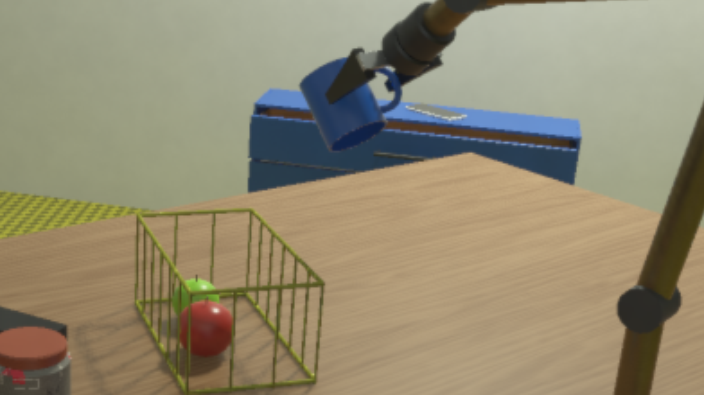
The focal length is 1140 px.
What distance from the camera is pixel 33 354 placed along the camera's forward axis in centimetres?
115.3

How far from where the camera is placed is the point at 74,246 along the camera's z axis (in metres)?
1.831

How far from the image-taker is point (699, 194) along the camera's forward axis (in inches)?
49.05

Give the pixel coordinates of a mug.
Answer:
[347, 108]

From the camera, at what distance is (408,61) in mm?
1381

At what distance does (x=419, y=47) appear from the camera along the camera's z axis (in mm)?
1363

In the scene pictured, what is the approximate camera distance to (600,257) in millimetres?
1993

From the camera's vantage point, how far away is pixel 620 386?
4.391 feet
